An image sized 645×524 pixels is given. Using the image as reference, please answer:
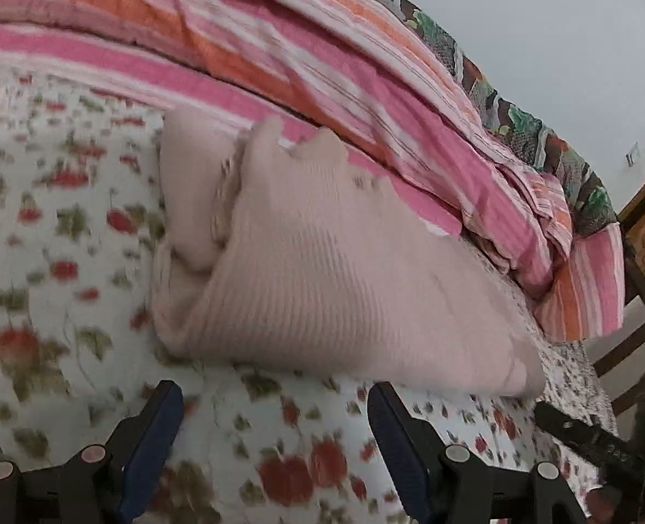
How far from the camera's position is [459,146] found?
442mm

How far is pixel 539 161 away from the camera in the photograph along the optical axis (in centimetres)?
59.4

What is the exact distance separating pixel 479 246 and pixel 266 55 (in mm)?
490

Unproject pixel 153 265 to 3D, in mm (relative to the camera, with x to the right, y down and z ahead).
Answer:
(-80, 0, 146)

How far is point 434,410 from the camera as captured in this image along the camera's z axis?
193 millimetres

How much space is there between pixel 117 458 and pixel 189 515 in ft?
0.14

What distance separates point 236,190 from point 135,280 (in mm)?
78

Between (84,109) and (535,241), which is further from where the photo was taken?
(535,241)

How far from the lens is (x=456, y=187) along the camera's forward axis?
1.522ft

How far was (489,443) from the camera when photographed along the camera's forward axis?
0.20 metres

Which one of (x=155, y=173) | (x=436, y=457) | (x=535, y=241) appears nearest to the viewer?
(x=436, y=457)

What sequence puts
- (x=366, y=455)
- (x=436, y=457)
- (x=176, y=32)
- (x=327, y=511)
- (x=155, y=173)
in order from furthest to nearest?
(x=176, y=32)
(x=155, y=173)
(x=366, y=455)
(x=327, y=511)
(x=436, y=457)

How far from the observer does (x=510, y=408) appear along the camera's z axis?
253mm

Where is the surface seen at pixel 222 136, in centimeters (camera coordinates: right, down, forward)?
(-6.7, -9.0, 21.8)

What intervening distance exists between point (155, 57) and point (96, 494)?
42.4cm

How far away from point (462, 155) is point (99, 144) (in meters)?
0.45

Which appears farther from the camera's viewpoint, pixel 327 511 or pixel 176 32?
pixel 176 32

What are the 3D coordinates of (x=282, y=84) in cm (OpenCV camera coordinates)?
(-4.0, -21.1, 35.8)

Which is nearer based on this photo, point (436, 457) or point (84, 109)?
point (436, 457)

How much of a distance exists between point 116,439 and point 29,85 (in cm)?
31.3

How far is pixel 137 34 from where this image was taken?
28.3cm

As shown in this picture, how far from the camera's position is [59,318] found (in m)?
0.10

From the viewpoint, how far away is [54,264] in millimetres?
110
